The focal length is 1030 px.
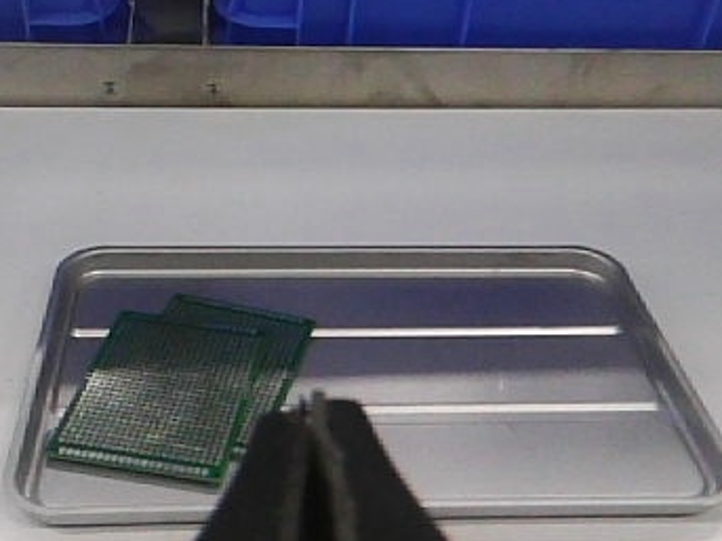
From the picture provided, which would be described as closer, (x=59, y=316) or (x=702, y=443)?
(x=702, y=443)

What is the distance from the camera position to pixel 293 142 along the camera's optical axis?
54.4 cm

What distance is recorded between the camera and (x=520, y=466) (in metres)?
0.362

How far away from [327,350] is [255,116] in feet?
0.676

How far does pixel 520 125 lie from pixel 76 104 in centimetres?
24.8

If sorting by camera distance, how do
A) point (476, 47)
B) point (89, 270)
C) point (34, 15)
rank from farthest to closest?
point (476, 47), point (34, 15), point (89, 270)

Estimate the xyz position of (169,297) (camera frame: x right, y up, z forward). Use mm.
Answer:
(-78, -11, 422)

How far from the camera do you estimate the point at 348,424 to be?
109 millimetres

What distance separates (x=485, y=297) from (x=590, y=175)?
13.2 centimetres

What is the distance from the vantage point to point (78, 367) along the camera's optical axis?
0.384m

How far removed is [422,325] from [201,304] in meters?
0.090

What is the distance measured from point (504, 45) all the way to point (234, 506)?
52.6 centimetres

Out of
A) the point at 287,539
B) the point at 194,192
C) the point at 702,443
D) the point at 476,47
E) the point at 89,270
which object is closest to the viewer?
the point at 287,539

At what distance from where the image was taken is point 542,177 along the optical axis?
0.531m

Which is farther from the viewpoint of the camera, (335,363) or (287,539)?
(335,363)

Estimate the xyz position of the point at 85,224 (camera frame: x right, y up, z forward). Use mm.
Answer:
(-126, 21, 466)

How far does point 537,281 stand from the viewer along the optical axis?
0.451 metres

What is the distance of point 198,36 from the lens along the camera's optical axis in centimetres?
56.4

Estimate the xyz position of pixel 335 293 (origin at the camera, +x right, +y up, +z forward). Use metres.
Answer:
(-0.011, -0.010, 0.433)

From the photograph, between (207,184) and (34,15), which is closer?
(207,184)

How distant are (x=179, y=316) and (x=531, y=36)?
28.5cm

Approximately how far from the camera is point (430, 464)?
35.8 centimetres

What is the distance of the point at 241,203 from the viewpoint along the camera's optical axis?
0.492 meters
